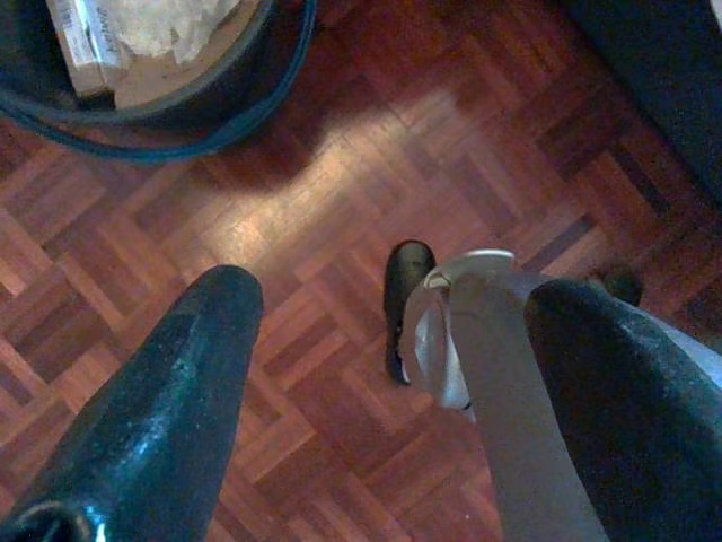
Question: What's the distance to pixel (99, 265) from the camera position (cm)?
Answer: approximately 62.6 centimetres

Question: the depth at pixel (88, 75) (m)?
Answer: approximately 0.455 metres

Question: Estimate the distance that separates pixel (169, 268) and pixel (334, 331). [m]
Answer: approximately 0.244 metres

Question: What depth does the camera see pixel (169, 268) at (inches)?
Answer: approximately 24.7 inches

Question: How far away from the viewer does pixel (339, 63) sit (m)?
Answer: approximately 0.610 metres

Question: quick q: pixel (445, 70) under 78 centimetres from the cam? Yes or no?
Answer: yes

